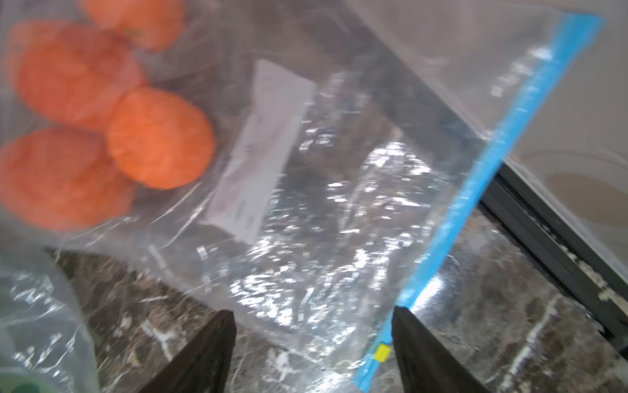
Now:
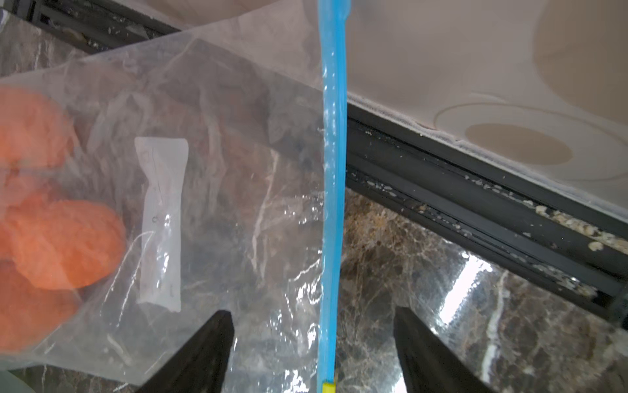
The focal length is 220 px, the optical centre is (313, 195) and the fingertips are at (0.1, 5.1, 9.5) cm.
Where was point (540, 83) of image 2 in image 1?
out of view
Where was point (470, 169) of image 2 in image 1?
[532, 206]
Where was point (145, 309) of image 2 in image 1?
[206, 232]
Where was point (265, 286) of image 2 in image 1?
[347, 246]
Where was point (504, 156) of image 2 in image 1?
[563, 206]
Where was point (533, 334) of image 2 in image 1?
[561, 347]
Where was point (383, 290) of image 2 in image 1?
[456, 281]
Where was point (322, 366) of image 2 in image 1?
[384, 330]
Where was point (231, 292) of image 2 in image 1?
[310, 242]
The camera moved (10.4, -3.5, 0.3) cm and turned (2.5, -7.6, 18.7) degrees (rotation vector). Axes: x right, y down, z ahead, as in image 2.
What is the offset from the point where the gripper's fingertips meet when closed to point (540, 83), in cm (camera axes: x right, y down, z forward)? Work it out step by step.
Match in image 1: out of view, so can't triangulate
Depth ≈ 9.6 cm
Right of the camera ≈ 10.0 cm
Down from the camera ≈ -4.6 cm
Offset = (right, down, depth) - fingertips = (10.0, -4.6, 9.6) - (0.1, 5.1, 9.5) = (9.9, -9.7, 0.1) cm
Would the fingertips close on that exact spot? no
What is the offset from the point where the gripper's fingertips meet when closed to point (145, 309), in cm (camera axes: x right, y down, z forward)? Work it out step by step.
Match in image 1: (206, 232)
Lens distortion: small
Corrected for the turn = (206, 232) rotated by (-2.5, 7.6, -18.7) degrees = (257, 266)
Parallax in x = 257 - 145 = 112 px
Pixels from centre = 257 - 313 = -56 px
Depth = (focal length · move right - pixels from centre · move ahead) / parallax = (220 · 10.4 - (-56) · 0.3) / 112 = (2288 - (-16.8)) / 112 = 2304.8 / 112 = 20.6 cm
Right of the camera ≈ -15.8 cm
Down from the camera ≈ 10.0 cm
Offset = (right, down, depth) - fingertips = (-15.8, 10.0, 20.6) - (0.1, 5.1, 9.5) = (-15.9, 4.9, 11.1) cm
Would the fingertips close on that exact spot? no
